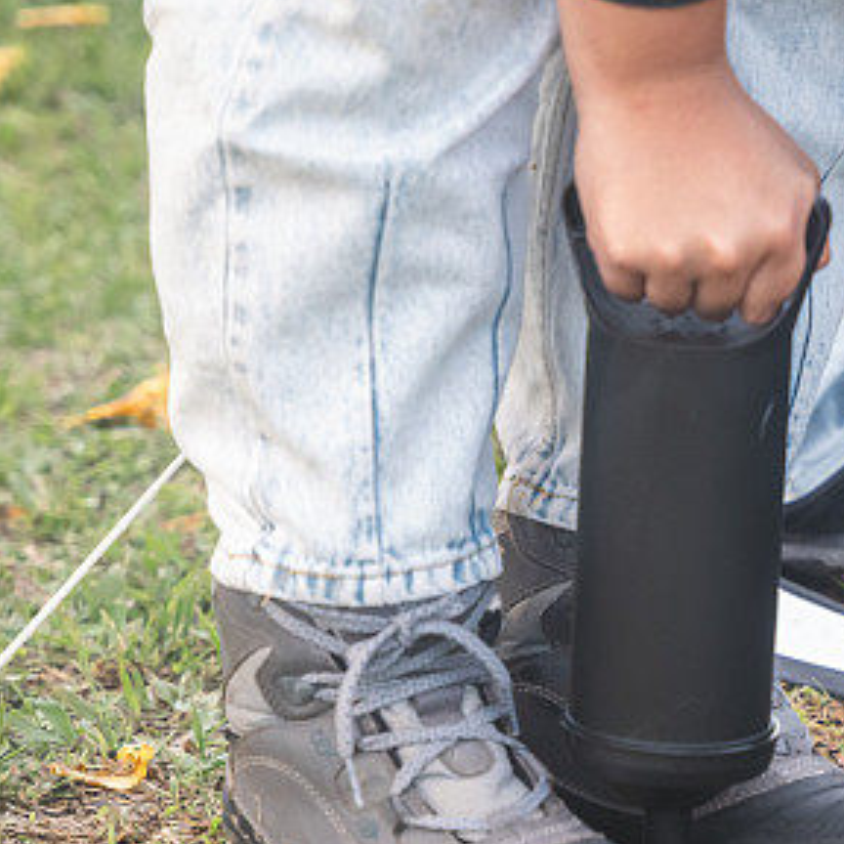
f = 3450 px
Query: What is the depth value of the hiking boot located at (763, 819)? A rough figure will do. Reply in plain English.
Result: The hiking boot located at (763, 819) sits about 1.6 m away.
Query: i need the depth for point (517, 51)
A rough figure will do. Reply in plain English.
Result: Roughly 1.4 m from the viewpoint.
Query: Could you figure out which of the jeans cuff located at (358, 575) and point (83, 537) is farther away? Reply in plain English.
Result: It would be point (83, 537).
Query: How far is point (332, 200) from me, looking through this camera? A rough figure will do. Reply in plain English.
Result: Close to 1.4 m.
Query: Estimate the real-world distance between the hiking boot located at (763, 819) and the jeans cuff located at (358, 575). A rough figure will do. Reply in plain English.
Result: I'd say 0.2 m.
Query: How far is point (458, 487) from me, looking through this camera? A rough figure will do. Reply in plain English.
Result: I'd say 1.5 m.
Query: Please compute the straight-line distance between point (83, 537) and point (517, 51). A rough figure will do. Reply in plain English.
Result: Roughly 0.7 m.
